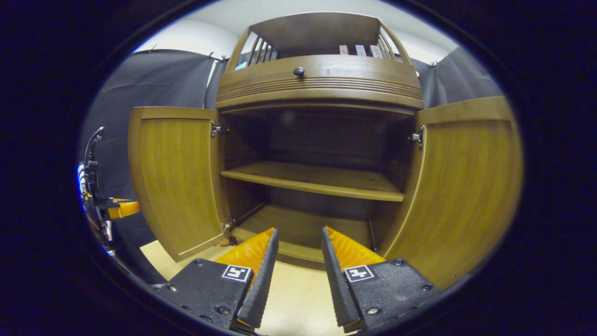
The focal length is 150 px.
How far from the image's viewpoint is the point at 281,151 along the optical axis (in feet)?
2.14

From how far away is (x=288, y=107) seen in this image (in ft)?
1.10

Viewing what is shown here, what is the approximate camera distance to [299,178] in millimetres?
413

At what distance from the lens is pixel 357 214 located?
26.17 inches

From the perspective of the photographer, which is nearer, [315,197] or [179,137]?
[179,137]

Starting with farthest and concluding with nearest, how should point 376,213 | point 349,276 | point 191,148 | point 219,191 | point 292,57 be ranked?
1. point 376,213
2. point 219,191
3. point 191,148
4. point 292,57
5. point 349,276

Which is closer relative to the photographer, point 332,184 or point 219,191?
point 332,184

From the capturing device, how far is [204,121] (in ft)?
1.14

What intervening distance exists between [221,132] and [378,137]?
563 millimetres

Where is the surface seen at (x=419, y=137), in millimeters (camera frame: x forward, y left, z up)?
(233, -252, 80)

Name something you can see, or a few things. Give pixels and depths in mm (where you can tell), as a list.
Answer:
- plain white wall (186, 35)
- wooden shoe cabinet (319, 79): 266 mm

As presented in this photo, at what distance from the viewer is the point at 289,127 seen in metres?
0.62

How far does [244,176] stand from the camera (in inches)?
16.16

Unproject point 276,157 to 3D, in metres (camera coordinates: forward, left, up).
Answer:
(0.663, 0.101, 0.069)

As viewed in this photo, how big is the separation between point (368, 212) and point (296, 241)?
1.251 ft

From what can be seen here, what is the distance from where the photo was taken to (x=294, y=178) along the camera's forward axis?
411mm

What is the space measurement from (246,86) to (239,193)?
0.43 m

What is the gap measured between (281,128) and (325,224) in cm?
51.9
